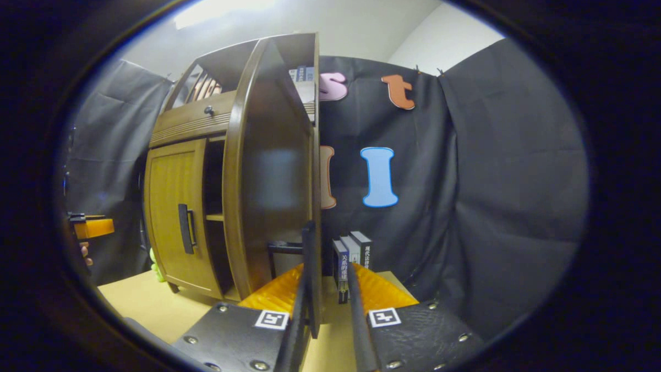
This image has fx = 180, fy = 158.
depth at the point at 381,305 ... 7.4 centimeters
measured distance the point at 381,305 to the point at 241,181 ... 13.6 centimeters
the point at 241,181 observed depth ... 12.5 centimeters
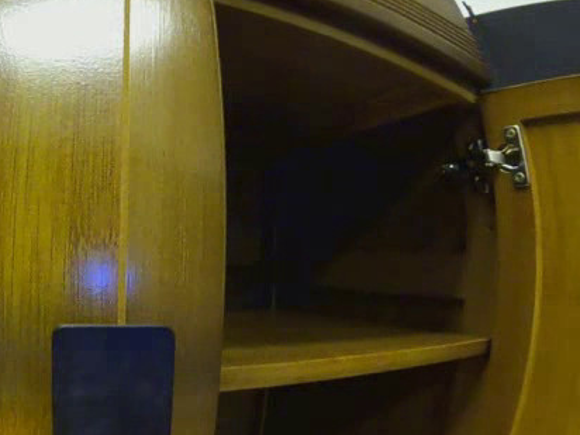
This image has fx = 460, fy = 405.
depth at the point at 158,203 ... 13.9 centimeters
measured distance the point at 218,228 to the point at 140,285 ... 3.4 centimeters
the point at 78,9 observed depth ... 14.0 centimeters
